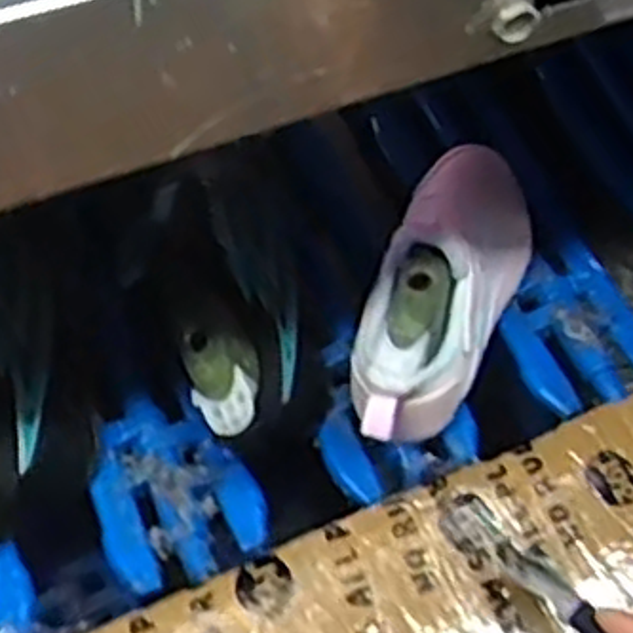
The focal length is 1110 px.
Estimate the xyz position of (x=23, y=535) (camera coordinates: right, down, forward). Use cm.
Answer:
(-21.7, 16.3, 83.9)

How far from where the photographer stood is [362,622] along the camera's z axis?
58.5cm

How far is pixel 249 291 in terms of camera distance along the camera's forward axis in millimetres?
662

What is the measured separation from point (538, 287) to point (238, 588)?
11.41 inches

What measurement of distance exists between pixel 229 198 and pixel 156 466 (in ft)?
0.572

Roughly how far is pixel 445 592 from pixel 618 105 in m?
0.431

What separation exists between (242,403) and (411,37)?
300 millimetres

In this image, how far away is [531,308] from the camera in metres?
0.730

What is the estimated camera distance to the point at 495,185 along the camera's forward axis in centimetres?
74.8

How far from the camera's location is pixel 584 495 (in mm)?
620

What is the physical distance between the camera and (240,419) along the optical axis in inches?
24.37

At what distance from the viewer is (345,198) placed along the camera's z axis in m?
0.780

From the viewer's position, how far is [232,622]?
1.905 ft

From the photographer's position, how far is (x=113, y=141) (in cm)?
35.3

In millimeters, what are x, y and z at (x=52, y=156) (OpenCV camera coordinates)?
(-82, -50, 351)

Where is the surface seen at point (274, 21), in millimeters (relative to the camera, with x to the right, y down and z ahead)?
(-12, -89, 336)
